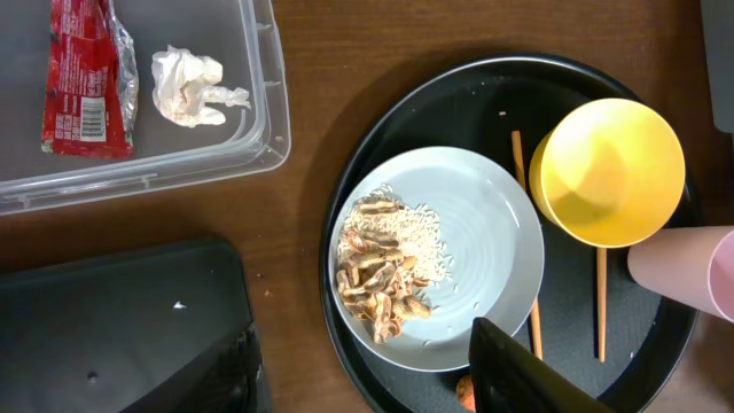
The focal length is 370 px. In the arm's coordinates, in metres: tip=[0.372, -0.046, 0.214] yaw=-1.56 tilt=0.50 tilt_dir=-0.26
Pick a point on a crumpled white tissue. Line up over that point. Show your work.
Crumpled white tissue: pixel (196, 88)
Going straight down, the gripper lands at: (329, 256)
Offset right in the picture ≈ -0.097 m
Offset up in the picture ≈ 0.121 m
Picture right, in the arm's axes = (cos(yaw), sin(yaw)) = (cos(-1.56), sin(-1.56)) = (0.011, -1.000)
Picture up, in the arm's axes = (-sin(yaw), cos(yaw)) = (1.000, 0.011)
Move = offset right × picture right + offset up × picture up = -0.097 × (0.011, -1.000) + 0.121 × (1.000, 0.011) = (0.120, 0.098) m
Target = tip + move = (0.372, -0.046) + (0.120, 0.098) = (0.492, 0.052) m
Distance to move = √(0.120² + 0.098²) = 0.155 m
Lined up to begin with (within 0.02 m)? 0.155 ≥ 0.02, so no
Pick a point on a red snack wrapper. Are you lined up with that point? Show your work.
Red snack wrapper: pixel (79, 79)
Going straight down, the gripper lands at: (329, 256)
Offset right in the picture ≈ -0.180 m
Offset up in the picture ≈ 0.127 m
Picture right, in the arm's axes = (cos(yaw), sin(yaw)) = (cos(-1.56), sin(-1.56)) = (0.011, -1.000)
Picture up, in the arm's axes = (-sin(yaw), cos(yaw)) = (1.000, 0.011)
Move = offset right × picture right + offset up × picture up = -0.180 × (0.011, -1.000) + 0.127 × (1.000, 0.011) = (0.125, 0.181) m
Target = tip + move = (0.372, -0.046) + (0.125, 0.181) = (0.497, 0.135) m
Distance to move = √(0.125² + 0.181²) = 0.220 m
Lined up (within 0.02 m)? 0.220 ≥ 0.02, so no
